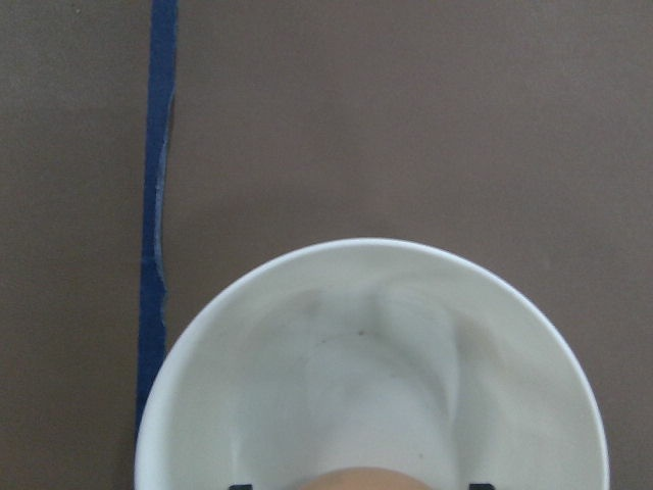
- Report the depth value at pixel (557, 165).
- About 6.9 in
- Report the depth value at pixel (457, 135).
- About 7.0 in
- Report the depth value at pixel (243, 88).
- About 7.1 in
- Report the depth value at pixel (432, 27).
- About 7.1 in
